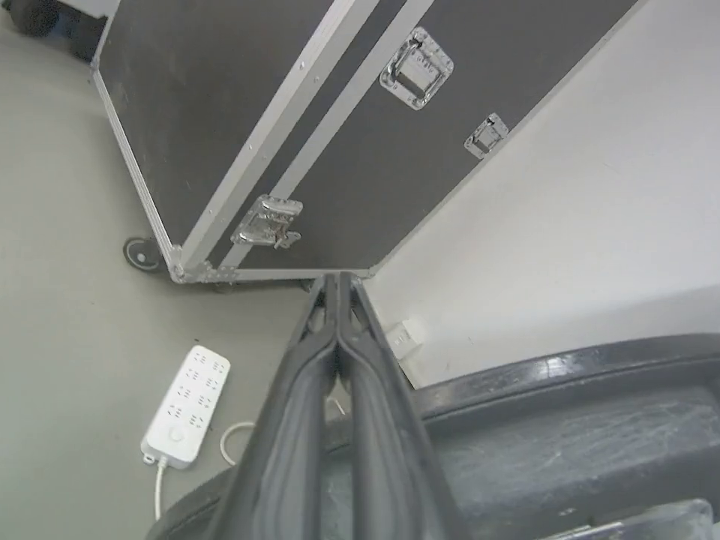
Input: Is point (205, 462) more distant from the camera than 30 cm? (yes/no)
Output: yes
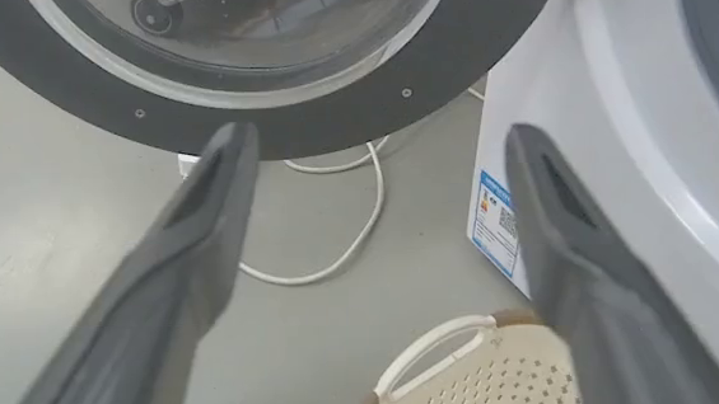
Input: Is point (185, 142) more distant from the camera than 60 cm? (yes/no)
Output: no
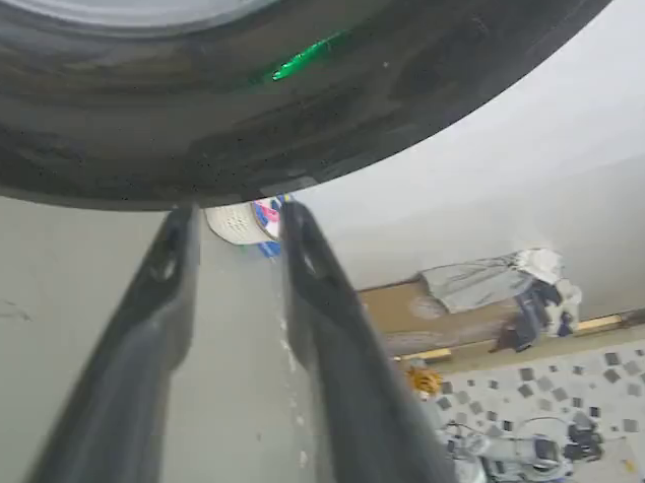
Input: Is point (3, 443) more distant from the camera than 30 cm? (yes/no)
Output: yes
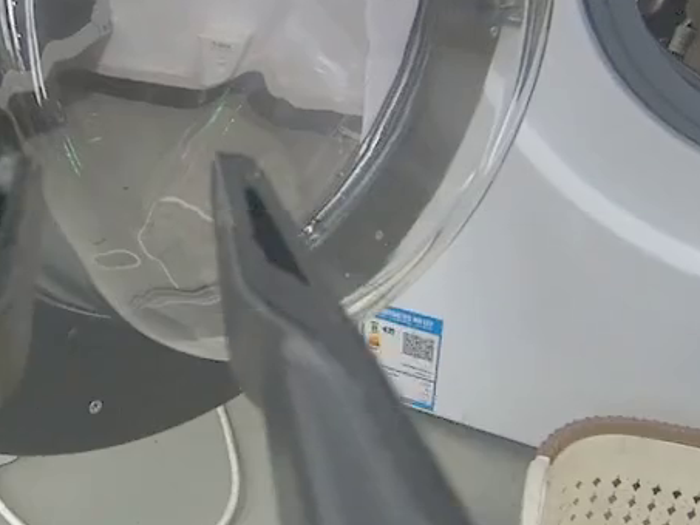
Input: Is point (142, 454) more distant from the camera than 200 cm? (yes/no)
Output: no
